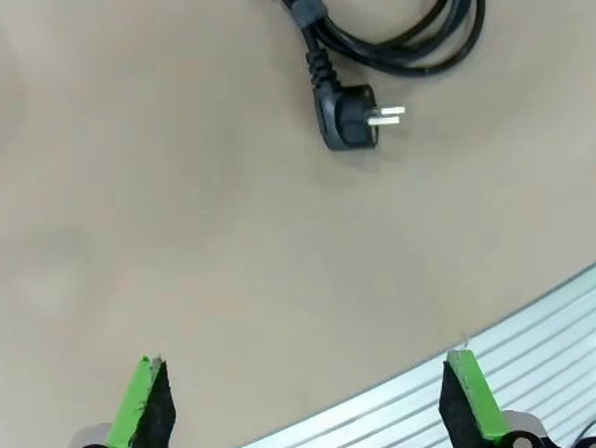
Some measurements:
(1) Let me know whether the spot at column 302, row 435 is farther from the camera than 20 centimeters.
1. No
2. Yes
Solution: 2
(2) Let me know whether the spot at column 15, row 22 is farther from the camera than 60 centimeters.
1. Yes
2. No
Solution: 2
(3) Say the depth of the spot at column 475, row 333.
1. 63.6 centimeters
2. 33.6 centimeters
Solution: 2
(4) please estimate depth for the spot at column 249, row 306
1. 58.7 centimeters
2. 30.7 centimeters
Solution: 2
